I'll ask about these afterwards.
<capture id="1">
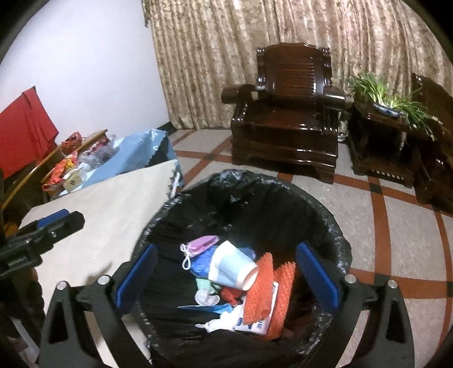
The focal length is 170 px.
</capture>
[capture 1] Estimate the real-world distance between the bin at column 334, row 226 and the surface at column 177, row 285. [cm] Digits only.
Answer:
28.8
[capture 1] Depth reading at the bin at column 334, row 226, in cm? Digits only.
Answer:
21.6
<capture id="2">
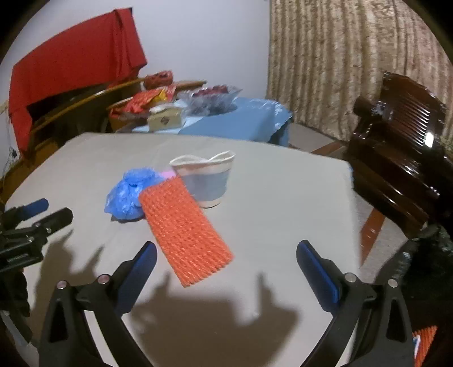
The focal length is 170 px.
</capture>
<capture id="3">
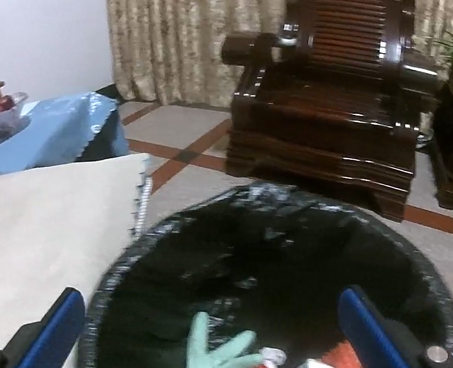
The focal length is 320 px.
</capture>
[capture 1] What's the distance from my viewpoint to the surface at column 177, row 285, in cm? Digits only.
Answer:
28.6
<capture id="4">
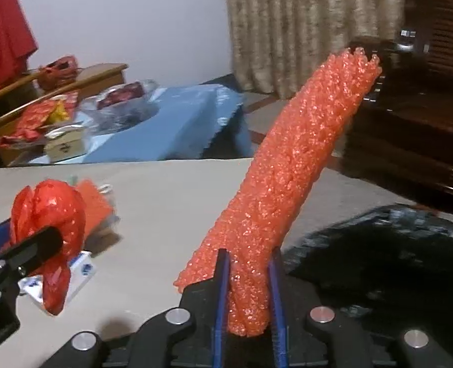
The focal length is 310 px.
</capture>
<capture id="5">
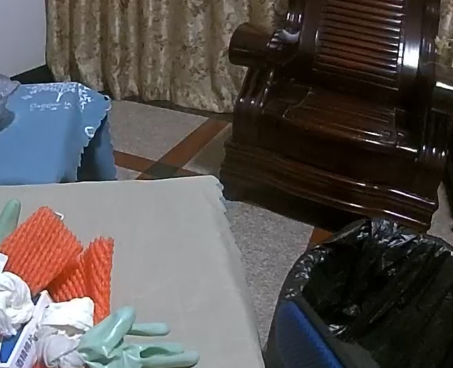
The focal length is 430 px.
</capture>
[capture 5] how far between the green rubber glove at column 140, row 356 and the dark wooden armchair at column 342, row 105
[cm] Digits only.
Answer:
146.5
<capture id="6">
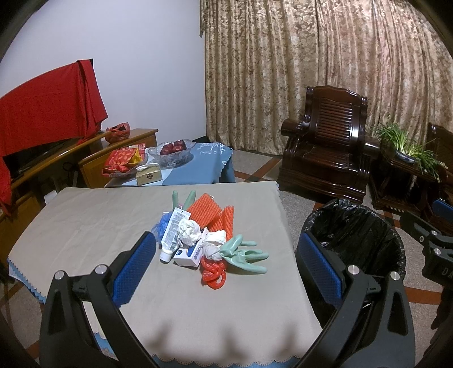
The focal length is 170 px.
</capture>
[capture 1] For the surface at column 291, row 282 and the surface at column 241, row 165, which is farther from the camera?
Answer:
surface at column 241, row 165
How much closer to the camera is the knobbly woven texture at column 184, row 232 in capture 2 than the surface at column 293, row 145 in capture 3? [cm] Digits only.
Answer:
102.6
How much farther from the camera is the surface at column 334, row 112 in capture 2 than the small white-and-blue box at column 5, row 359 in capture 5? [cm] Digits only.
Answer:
122.5
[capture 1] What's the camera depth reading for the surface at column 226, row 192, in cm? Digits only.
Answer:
33.6
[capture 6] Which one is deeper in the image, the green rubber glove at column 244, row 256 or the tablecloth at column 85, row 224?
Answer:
tablecloth
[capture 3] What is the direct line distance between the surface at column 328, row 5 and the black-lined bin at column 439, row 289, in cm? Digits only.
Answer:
161.5
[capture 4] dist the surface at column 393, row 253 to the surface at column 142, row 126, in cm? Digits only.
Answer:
73.1
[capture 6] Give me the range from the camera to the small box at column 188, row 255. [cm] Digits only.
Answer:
35.5
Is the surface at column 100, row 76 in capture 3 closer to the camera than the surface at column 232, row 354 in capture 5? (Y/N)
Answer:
N.
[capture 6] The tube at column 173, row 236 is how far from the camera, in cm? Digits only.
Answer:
39.4
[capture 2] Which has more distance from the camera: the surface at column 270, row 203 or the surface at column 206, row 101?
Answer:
surface at column 206, row 101
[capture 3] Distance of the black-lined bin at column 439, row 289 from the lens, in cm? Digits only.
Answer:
23.2
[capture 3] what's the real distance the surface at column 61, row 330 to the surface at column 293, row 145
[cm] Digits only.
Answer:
119.3
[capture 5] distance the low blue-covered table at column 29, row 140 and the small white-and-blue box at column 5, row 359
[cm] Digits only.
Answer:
57.8
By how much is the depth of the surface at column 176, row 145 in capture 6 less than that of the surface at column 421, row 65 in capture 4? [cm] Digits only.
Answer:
38.4
